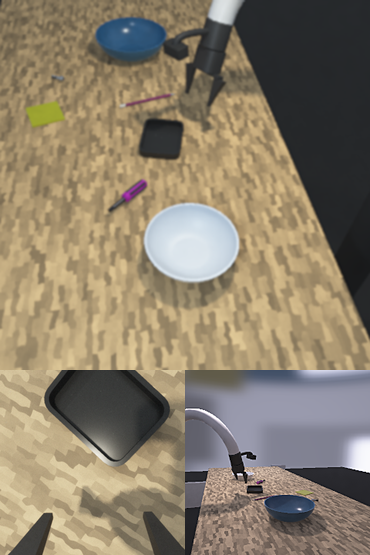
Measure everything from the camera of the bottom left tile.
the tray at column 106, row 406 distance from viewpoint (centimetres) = 17.1
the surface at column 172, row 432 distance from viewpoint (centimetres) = 16.4
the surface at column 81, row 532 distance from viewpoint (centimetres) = 19.1
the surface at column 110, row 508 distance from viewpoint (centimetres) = 18.2
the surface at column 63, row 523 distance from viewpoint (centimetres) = 19.4
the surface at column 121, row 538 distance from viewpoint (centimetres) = 18.3
